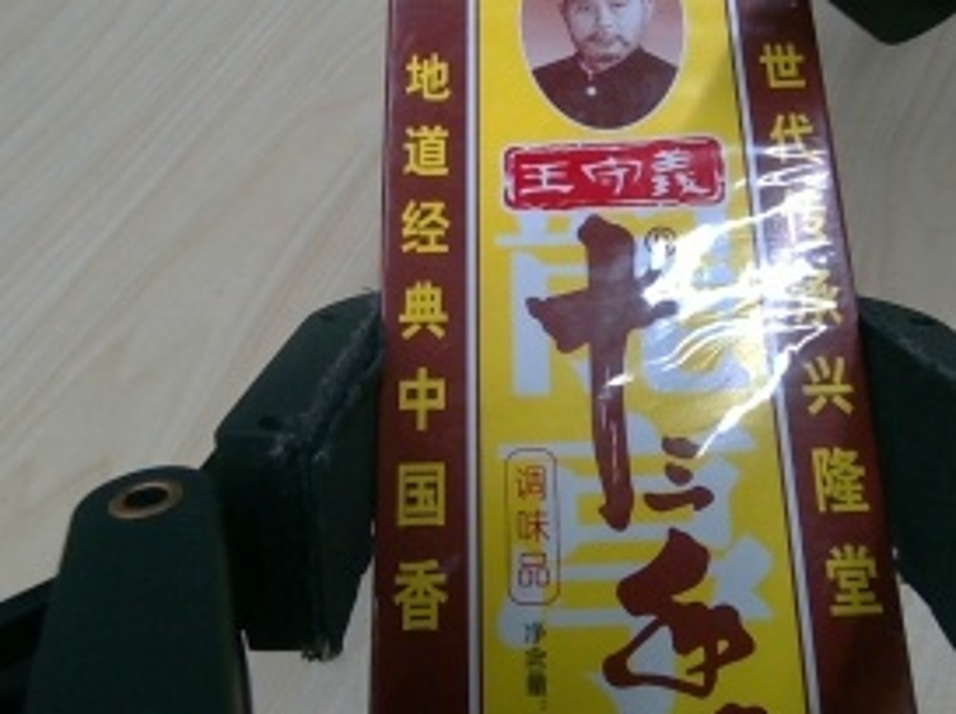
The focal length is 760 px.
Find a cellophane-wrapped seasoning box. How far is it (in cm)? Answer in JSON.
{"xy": [635, 572], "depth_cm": 7.4}
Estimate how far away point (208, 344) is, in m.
0.21
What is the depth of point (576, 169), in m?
0.09
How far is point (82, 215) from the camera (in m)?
0.24
